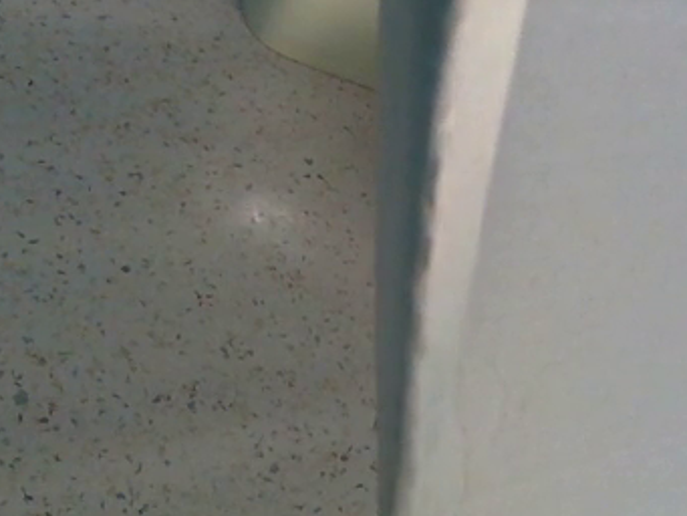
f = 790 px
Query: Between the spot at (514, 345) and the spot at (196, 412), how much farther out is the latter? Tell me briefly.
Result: By about 17.0 cm.
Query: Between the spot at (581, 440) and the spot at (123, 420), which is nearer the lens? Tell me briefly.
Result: the spot at (581, 440)
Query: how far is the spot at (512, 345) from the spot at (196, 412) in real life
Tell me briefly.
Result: 19.0 cm
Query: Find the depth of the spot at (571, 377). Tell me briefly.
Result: That's 10.6 cm.
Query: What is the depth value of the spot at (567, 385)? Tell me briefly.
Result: 10.6 cm, roughly.
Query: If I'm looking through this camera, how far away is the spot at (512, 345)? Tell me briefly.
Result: The camera is 10.1 cm from the spot at (512, 345).
